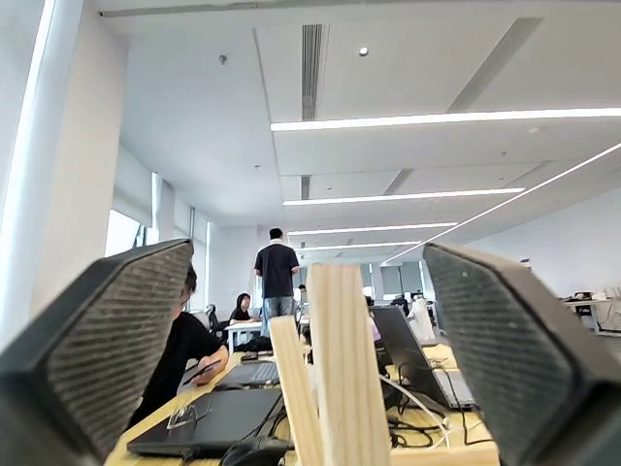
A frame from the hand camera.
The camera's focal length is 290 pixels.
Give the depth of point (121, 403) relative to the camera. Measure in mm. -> The depth of point (121, 403) is 63 millimeters.
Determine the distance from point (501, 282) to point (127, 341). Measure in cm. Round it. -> From point (501, 282) to point (127, 341) it is 8 centimeters.
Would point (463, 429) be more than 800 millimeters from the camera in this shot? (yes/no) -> No
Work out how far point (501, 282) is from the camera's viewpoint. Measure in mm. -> From where the picture was taken, point (501, 282) is about 61 millimeters away.
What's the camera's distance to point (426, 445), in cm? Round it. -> From the viewpoint of this photo, point (426, 445) is 50 centimeters away.
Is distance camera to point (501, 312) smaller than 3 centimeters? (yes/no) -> No
